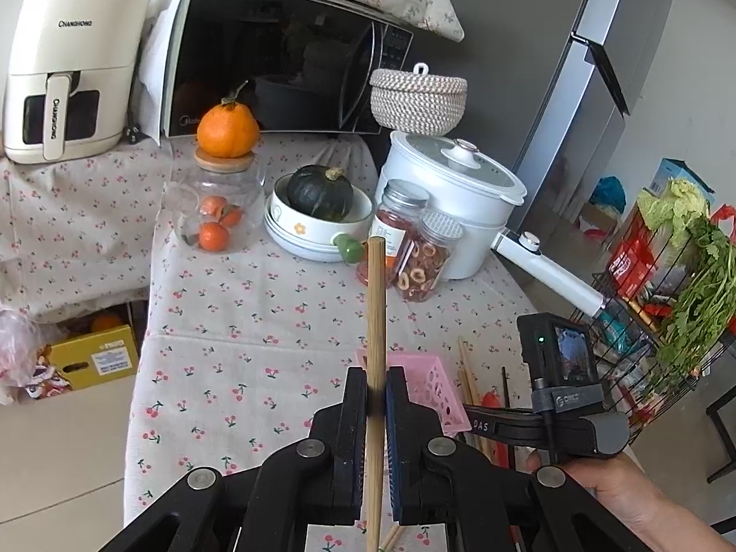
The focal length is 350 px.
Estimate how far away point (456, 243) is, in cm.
45.6
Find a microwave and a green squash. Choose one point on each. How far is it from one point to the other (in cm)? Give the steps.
Microwave: pixel (302, 51), depth: about 48.0 cm
Green squash: pixel (318, 191), depth: about 47.3 cm
Gap in the image plane: about 26.0 cm
Depth gap = 48.0 - 47.3 = 0.7 cm
Straight-line distance = sqrt(gap in the image plane^2 + depth gap^2) = sqrt(26.0^2 + 0.7^2) = 26.0 cm
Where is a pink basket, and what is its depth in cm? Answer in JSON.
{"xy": [430, 388], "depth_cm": 29.2}
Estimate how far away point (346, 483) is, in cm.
6.7
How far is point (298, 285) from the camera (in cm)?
45.9
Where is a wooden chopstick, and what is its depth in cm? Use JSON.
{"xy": [376, 370], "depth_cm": 12.1}
